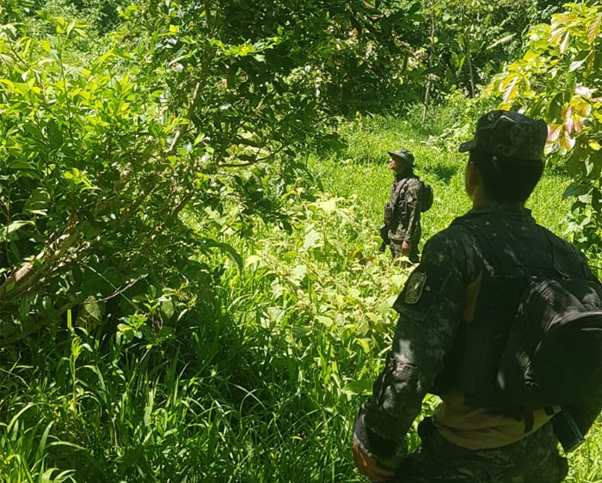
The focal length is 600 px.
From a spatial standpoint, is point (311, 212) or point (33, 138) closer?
point (33, 138)

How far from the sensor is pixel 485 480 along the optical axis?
179 cm

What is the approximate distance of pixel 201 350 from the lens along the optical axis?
3.19m

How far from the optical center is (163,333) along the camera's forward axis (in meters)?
2.45

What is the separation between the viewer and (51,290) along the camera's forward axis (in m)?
2.47

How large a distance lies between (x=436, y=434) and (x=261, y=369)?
1.53 metres

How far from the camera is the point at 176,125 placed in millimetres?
2250

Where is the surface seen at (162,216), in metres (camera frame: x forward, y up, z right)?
(2.44, 0.10, -0.56)

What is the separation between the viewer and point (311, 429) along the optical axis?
280 centimetres

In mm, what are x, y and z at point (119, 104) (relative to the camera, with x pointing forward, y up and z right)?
(2014, 457, -603)

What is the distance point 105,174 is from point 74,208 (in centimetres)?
16

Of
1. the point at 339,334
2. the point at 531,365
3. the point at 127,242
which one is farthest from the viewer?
the point at 339,334

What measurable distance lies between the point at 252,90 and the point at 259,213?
51cm

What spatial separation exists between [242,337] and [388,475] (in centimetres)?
169

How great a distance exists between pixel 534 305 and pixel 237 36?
155cm

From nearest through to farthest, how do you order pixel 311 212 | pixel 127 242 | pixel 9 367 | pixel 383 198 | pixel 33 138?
pixel 33 138
pixel 127 242
pixel 9 367
pixel 311 212
pixel 383 198

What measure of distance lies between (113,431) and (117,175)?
44.7 inches

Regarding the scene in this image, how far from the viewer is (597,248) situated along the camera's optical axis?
7301 mm

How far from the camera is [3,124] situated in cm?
218

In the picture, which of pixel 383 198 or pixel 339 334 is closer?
pixel 339 334

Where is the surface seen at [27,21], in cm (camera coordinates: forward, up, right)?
(317, 116, -143)

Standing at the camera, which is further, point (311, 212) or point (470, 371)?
point (311, 212)

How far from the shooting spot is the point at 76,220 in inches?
88.2
